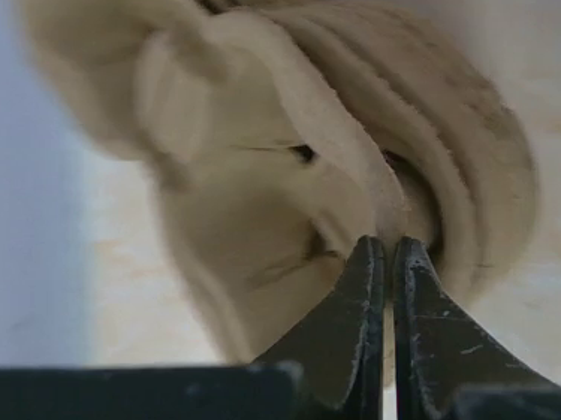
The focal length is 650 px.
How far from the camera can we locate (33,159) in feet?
1.36

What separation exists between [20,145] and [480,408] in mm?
409

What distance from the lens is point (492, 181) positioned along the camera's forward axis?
161 mm

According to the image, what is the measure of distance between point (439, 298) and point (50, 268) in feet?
1.23

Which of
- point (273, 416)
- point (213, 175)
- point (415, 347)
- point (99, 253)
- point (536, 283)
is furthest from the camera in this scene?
point (99, 253)

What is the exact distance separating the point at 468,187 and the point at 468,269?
0.066ft

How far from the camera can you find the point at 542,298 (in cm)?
26.9

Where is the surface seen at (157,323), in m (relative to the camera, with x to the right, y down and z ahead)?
(-0.066, 0.063, 0.380)

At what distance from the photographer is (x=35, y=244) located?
0.44 metres

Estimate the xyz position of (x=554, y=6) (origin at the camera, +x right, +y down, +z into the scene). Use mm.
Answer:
(103, -77, 227)

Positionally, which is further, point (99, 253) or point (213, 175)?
point (99, 253)

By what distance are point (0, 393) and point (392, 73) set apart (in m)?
0.14

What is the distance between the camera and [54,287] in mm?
446

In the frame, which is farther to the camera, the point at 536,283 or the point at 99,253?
the point at 99,253

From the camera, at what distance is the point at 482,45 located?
24.5 cm

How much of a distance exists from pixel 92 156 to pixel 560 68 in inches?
9.53

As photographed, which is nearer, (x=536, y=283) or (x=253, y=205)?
(x=253, y=205)

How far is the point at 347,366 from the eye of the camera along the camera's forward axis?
0.08m

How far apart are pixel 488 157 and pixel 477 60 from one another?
0.332 feet

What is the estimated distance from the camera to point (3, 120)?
392 millimetres

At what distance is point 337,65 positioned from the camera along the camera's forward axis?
15.8 cm

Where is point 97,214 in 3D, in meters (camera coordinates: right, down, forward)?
(-0.097, 0.002, 0.372)

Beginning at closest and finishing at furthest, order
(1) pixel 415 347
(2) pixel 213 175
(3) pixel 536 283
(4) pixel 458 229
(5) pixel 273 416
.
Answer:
1. (5) pixel 273 416
2. (1) pixel 415 347
3. (4) pixel 458 229
4. (2) pixel 213 175
5. (3) pixel 536 283
